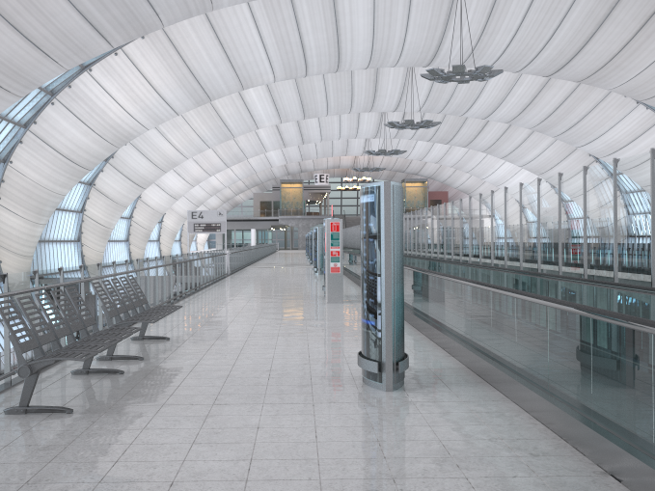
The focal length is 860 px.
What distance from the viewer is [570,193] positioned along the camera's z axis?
10716 millimetres

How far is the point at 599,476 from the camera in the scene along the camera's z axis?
4921 millimetres

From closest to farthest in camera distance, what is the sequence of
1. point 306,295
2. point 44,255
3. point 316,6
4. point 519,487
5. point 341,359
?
point 519,487
point 341,359
point 306,295
point 316,6
point 44,255

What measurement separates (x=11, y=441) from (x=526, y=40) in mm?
45037

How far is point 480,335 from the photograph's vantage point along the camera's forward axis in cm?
891

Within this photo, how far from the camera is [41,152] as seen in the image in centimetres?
4602

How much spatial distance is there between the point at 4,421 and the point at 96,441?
3.68 feet

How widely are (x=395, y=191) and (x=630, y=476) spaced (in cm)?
368

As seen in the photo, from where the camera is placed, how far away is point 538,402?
6.40 metres

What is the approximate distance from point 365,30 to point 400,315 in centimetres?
3990

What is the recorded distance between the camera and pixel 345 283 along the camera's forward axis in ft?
88.7

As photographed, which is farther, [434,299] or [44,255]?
[44,255]

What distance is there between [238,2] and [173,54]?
1109cm

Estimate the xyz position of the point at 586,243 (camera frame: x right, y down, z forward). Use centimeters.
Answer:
(306, -2, 1013)

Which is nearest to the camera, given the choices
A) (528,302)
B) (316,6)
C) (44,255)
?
(528,302)

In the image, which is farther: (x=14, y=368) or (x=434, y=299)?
(x=434, y=299)

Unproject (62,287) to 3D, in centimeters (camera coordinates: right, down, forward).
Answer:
(-314, 50, 1010)

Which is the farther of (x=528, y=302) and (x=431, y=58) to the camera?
(x=431, y=58)

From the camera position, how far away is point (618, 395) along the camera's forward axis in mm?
5083

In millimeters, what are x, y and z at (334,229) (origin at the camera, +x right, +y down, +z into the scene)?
(144, -355, 18465)

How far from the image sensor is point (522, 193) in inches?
512

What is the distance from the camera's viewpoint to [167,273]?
60.3 ft

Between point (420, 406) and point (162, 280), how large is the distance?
1152 cm
